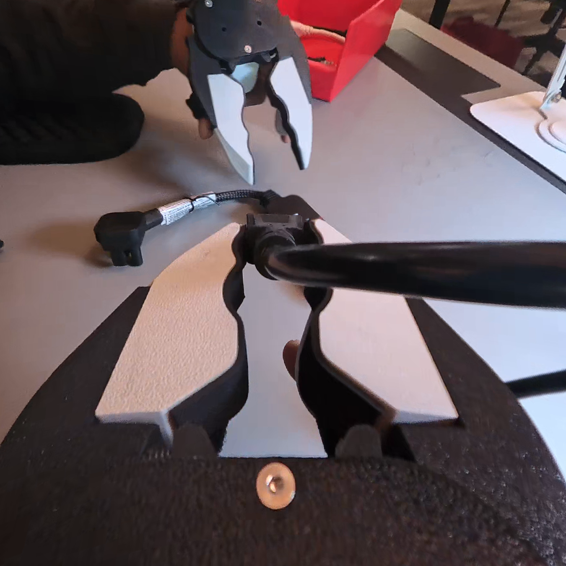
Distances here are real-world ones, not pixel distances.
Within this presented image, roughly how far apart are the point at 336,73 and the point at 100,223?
0.332 meters

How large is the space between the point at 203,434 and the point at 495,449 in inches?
1.94

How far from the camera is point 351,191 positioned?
0.351 m

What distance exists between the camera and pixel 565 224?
1.107 feet

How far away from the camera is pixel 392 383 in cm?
7.0

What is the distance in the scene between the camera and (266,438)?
0.224m

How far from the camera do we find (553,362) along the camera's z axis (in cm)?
25.9

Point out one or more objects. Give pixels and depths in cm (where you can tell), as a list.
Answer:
- thick black power cord (466, 274)
- dark sleeve (30, 48): 30.2 cm
- black plug (272, 232): 11.7 cm
- open red bin (352, 13)

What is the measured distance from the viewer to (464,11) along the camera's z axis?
274.7 centimetres

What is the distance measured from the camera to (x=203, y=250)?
108mm

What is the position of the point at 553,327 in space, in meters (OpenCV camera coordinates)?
(0.212, 0.033, 0.274)

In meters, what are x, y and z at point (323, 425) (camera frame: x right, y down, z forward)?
(0.024, 0.085, 0.220)

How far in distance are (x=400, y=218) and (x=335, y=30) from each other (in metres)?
0.494

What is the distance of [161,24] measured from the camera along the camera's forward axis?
0.290 meters
